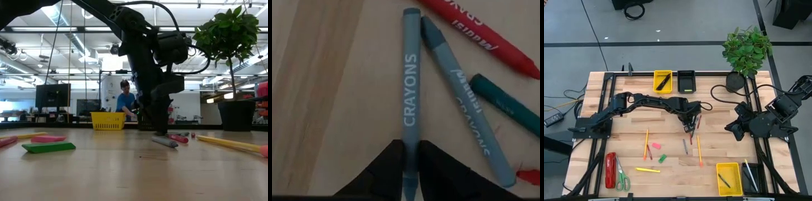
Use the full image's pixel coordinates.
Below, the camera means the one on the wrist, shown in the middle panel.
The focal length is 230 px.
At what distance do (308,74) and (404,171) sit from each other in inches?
2.36

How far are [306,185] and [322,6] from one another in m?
0.079

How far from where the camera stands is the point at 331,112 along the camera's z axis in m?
0.101

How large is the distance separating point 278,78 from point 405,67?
0.181ft

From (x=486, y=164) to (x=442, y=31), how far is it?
0.215 ft

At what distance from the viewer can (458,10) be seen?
0.103 m

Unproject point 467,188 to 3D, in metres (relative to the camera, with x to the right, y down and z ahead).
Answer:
(0.017, 0.024, 0.063)

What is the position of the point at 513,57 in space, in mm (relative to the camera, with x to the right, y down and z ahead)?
(48, -19, 108)

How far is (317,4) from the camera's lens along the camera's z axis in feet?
0.325

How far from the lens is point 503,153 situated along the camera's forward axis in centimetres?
11.2

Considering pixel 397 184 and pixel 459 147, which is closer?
pixel 397 184

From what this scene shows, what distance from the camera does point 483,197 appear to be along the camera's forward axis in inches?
2.29

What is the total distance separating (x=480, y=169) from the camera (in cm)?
11.1

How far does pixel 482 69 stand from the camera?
11.0 centimetres

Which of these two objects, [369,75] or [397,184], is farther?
[369,75]

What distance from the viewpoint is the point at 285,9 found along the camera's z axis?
0.097 m

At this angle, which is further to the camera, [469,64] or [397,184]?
[469,64]
